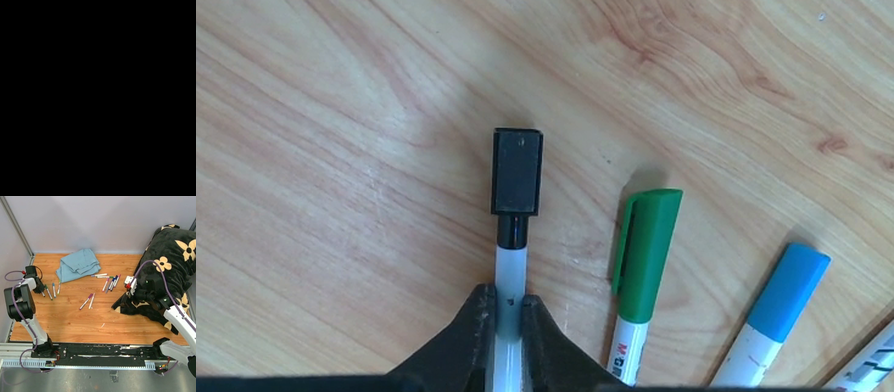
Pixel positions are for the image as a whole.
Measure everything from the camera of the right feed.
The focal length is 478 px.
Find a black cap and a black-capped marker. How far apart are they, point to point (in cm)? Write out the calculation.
Black cap: at (517, 172), depth ~ 12.4 cm
Black-capped marker: at (504, 278), depth ~ 13.7 cm
Difference in the image plane ~ 2.9 cm
Depth difference = 13.7 - 12.4 = 1.3 cm
Distance = sqrt(difference in the image plane**2 + depth difference**2) = sqrt(2.9**2 + 1.3**2) = 3.2 cm
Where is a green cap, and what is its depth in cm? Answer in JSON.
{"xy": [647, 254], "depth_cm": 13.9}
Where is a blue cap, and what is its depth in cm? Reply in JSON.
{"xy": [791, 292], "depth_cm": 14.8}
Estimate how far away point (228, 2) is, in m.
0.121
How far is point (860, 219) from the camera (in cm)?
15.1
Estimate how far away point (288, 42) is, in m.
0.125
